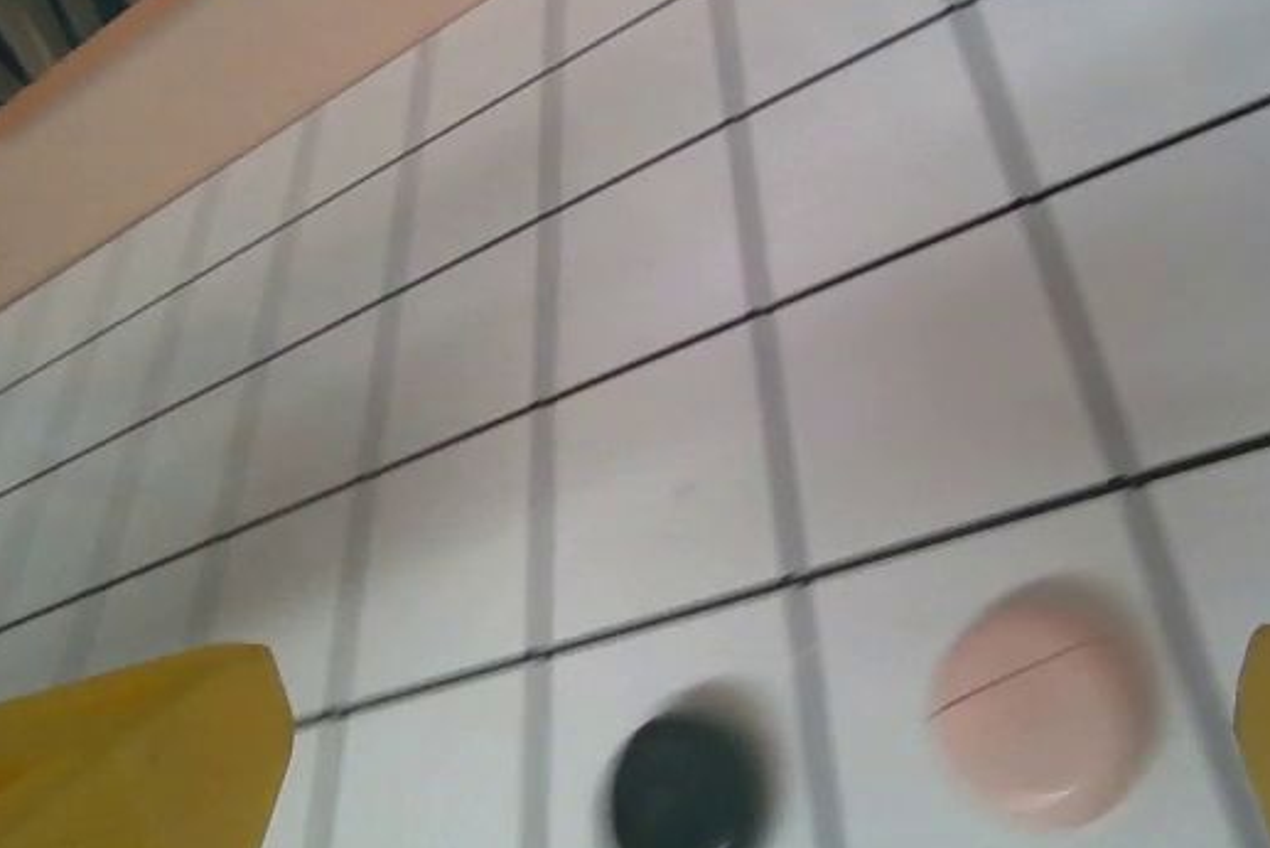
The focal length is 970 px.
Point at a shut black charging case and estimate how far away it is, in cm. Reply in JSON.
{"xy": [693, 804], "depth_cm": 25.9}
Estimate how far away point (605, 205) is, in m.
0.425
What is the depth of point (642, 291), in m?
0.387
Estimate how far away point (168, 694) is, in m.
0.079
